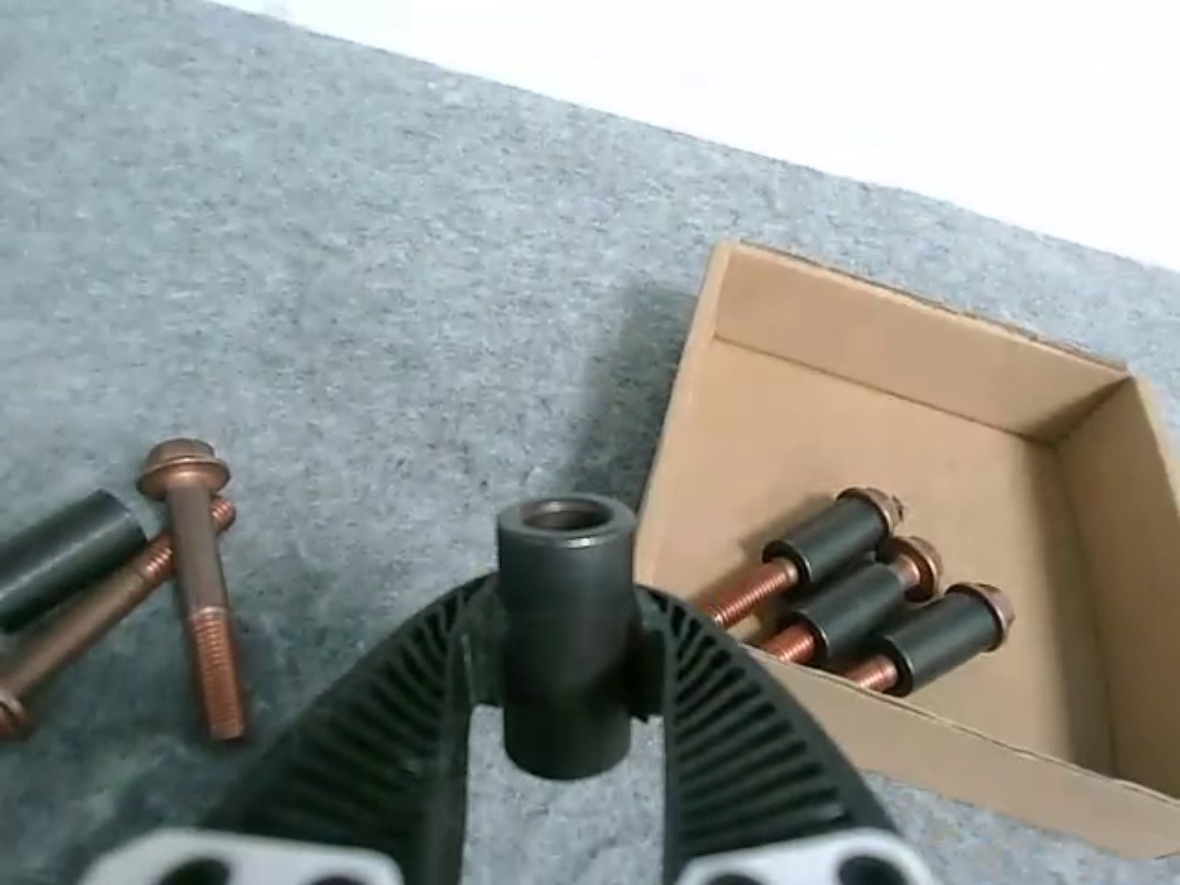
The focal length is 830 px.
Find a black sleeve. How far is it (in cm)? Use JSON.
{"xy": [69, 555], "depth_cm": 18.8}
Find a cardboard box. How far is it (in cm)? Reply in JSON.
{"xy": [775, 314], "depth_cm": 29.9}
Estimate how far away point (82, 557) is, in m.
0.189
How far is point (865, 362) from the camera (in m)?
0.305
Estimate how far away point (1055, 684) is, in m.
0.240
